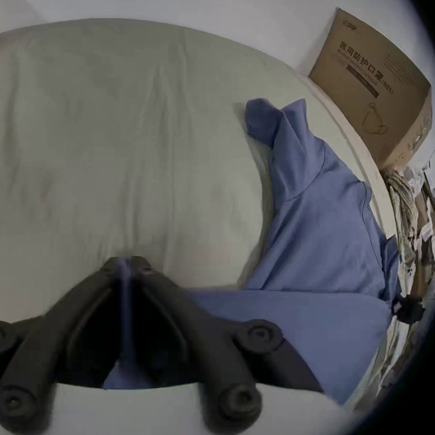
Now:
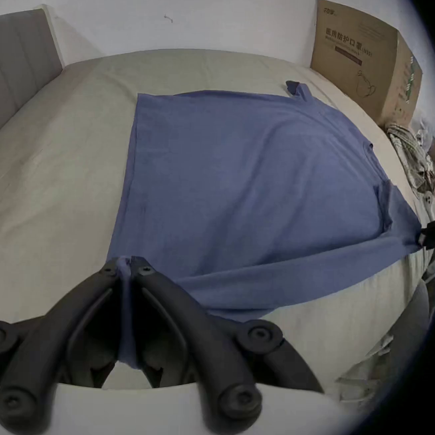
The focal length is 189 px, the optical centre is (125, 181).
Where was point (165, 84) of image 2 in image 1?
[88, 76]
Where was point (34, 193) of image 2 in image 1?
out of view
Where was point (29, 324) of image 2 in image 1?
on the gripper
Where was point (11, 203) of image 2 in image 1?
out of view
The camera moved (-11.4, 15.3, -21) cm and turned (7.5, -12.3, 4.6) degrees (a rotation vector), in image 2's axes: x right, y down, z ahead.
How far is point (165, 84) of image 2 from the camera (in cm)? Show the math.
In image 1: (88, 76)
Lens distortion: too large to triangulate
Estimated depth ≈ 45.4 cm
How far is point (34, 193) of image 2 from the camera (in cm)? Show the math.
In image 1: out of view, so can't triangulate
Estimated depth ≈ 27.1 cm
